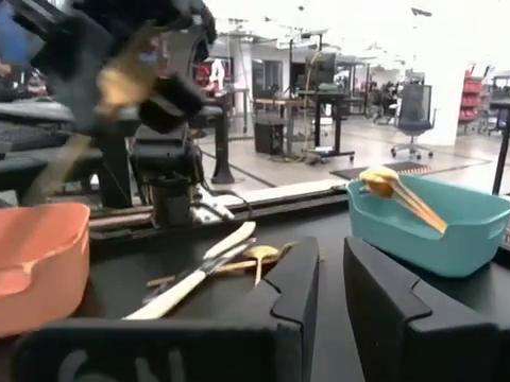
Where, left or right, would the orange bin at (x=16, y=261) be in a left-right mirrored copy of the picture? Right.
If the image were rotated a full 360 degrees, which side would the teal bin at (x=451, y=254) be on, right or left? Right.
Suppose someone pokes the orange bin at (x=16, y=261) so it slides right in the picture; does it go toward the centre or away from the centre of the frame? Toward the centre.
